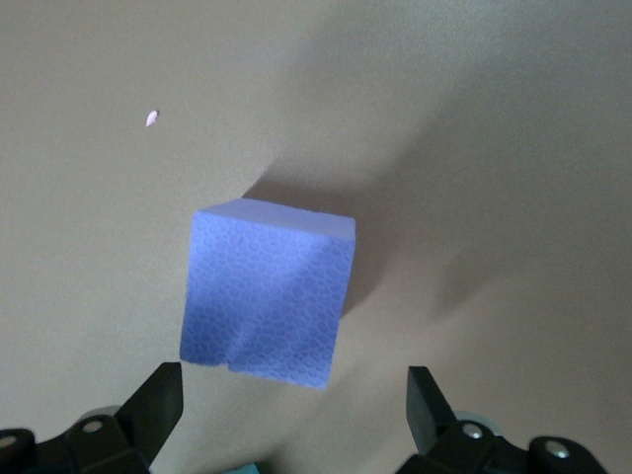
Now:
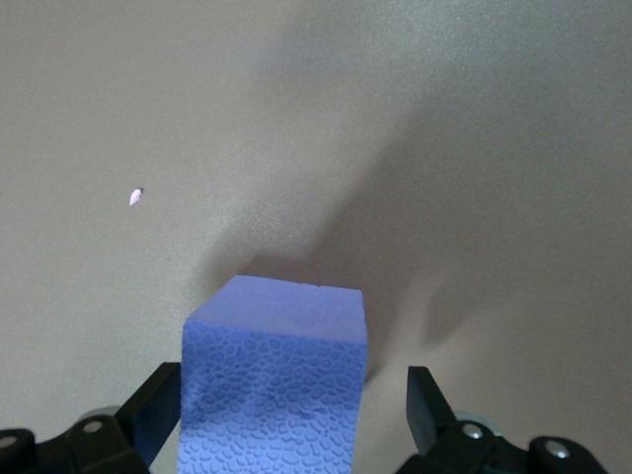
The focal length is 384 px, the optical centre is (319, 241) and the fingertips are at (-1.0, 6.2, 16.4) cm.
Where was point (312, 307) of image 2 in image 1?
[308, 220]
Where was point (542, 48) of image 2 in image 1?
out of view
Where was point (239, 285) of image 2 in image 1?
[245, 203]
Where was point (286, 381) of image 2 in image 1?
[281, 270]
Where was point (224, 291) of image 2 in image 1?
[229, 202]
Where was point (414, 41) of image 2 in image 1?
out of view
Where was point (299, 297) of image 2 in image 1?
[297, 215]
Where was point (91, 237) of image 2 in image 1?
[108, 154]
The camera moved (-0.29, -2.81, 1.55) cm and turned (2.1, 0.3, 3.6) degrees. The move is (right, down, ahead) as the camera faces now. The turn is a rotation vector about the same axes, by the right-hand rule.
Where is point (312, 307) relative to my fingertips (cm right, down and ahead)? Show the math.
Match in image 1: (308, 220)
Lens distortion: small
Corrected for the turn = (308, 220) rotated by (-2.1, -0.3, -3.6) degrees = (305, 235)
Parallax in y = 235 - 307 = -72 px
Pixels from centre = 235 - 241 = -6 px
Depth = (focal length * move down - pixels from centre * move ahead) / parallax = (384 * (-2.81) - (-6) * 1.55) / (-72) = (-1079.04 - (-9.3)) / (-72) = -1069.74 / (-72) = 14.9 cm
Right of the camera = (x - centre x) * depth / focal length = (312 - 319) * 14.9 / 384 = -0.3 cm
Down from the camera = (y - centre y) * depth / focal length = (307 - 241) * 14.9 / 384 = 2.6 cm
Offset = (right, down, depth) - fingertips = (-0.3, 2.6, 14.9) - (-1.0, 6.2, 16.4) = (0.7, -3.6, -1.5) cm
Between the fingers? no
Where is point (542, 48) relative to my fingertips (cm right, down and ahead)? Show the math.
Match in image 1: out of view, so can't triangulate
Estimated depth ~ 15.4 cm
Right of the camera ~ 9.1 cm
Down from the camera ~ -7.8 cm
Offset = (right, down, depth) - fingertips = (9.1, -7.8, 15.4) - (-1.0, 6.2, 16.4) = (10.1, -14.0, -1.0) cm
Between the fingers? no
